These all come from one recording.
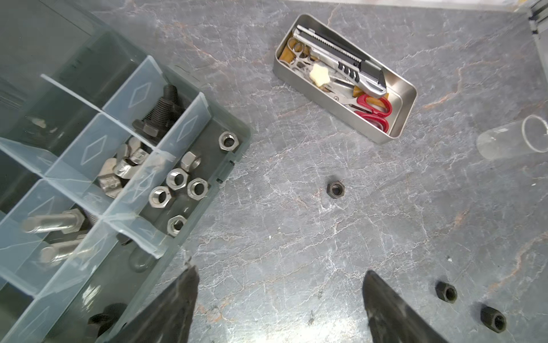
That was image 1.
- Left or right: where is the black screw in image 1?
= left
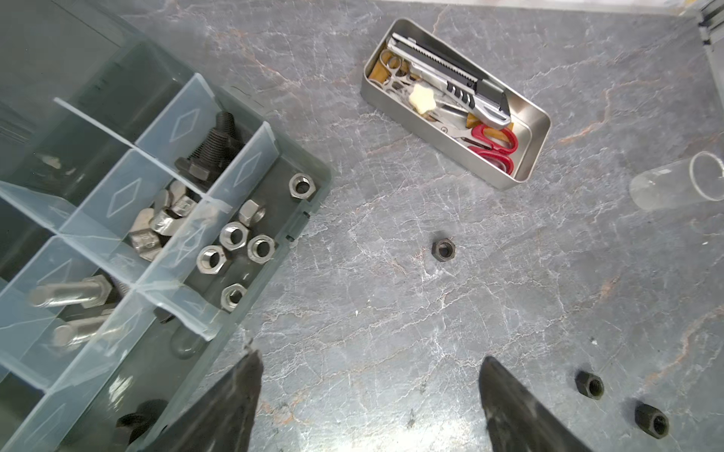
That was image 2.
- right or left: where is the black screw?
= left
